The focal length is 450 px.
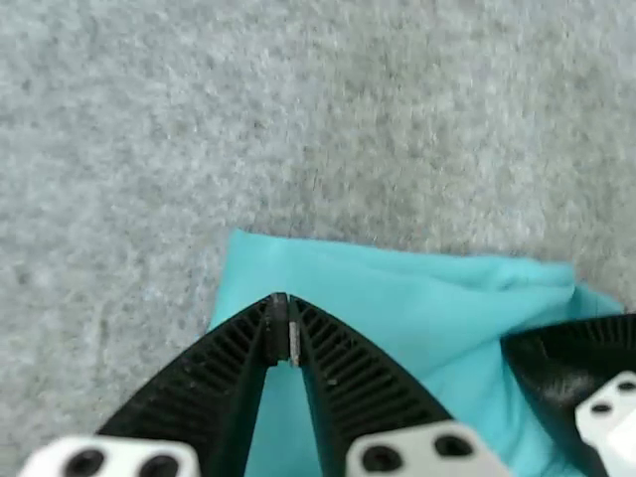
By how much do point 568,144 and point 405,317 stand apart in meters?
0.11

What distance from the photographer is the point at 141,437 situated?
0.08 m

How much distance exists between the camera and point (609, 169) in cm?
20.3

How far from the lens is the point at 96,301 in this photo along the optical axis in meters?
0.14

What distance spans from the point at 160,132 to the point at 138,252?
39 mm

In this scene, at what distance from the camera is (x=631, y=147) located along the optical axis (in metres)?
0.21

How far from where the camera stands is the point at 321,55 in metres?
0.17

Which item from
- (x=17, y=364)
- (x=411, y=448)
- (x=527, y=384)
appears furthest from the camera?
(x=527, y=384)

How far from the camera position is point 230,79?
6.07 inches

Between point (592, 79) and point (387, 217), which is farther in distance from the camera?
point (592, 79)

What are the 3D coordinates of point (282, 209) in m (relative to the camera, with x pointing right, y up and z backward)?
(-0.008, 0.008, -0.158)

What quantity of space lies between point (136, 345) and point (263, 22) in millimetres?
116

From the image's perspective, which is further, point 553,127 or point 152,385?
point 553,127

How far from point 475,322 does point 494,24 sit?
0.12m

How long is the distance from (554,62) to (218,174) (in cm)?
15.4

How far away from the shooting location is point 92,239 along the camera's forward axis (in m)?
0.14

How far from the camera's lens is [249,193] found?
0.15m

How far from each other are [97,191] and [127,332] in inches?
1.75

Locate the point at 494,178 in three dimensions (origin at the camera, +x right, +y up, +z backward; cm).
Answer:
(7.7, 2.2, -18.5)

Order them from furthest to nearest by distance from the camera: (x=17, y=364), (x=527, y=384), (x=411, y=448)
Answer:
(x=527, y=384)
(x=17, y=364)
(x=411, y=448)

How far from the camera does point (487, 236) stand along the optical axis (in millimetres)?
183

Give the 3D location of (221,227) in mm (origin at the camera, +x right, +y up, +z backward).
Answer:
(-28, 2, -151)

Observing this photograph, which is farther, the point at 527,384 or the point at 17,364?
the point at 527,384
